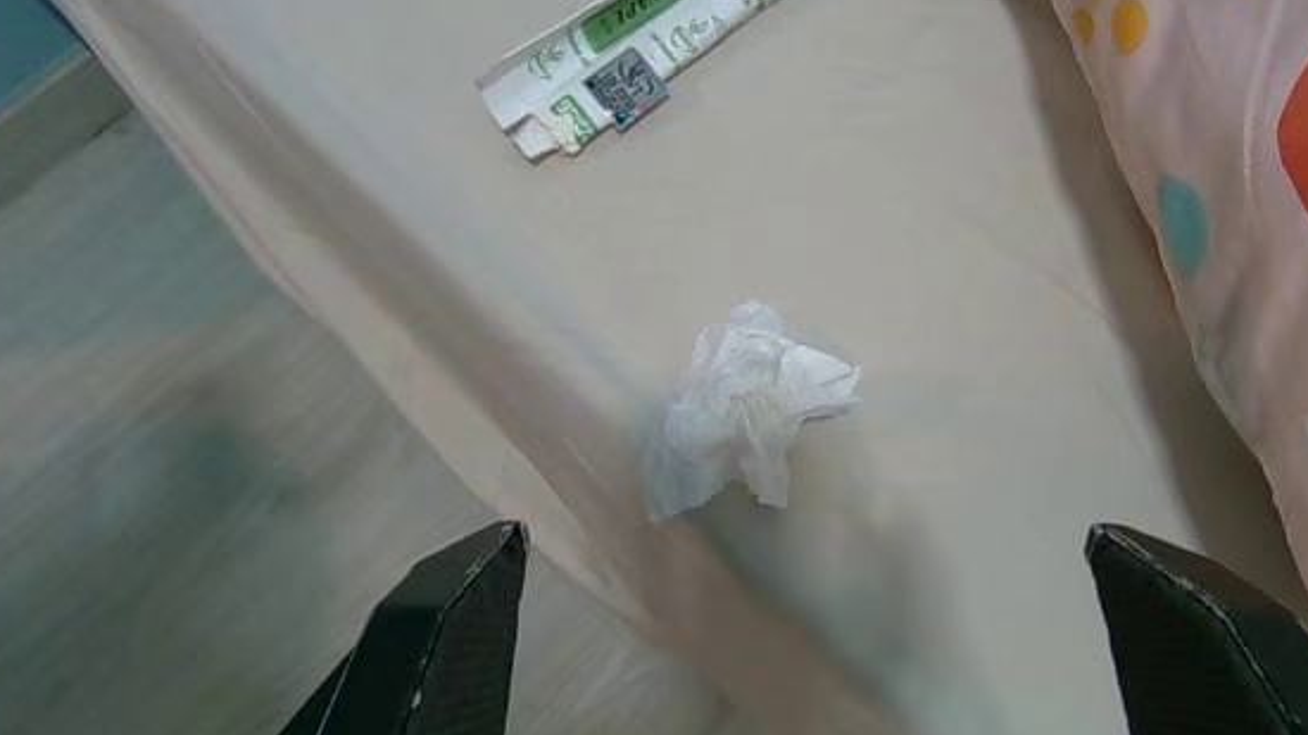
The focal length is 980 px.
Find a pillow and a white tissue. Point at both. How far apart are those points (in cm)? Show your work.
Pillow: pixel (1283, 27), depth ≈ 23.1 cm
White tissue: pixel (759, 384), depth ≈ 30.5 cm
Gap in the image plane ≈ 14.6 cm
Depth gap = 30.5 − 23.1 = 7.4 cm
Total distance = √(gap in the image plane² + depth gap²) = √(14.6² + 7.4²) = 16.4 cm
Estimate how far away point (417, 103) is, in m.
0.381
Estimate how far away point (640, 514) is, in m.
0.347
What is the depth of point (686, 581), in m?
0.371
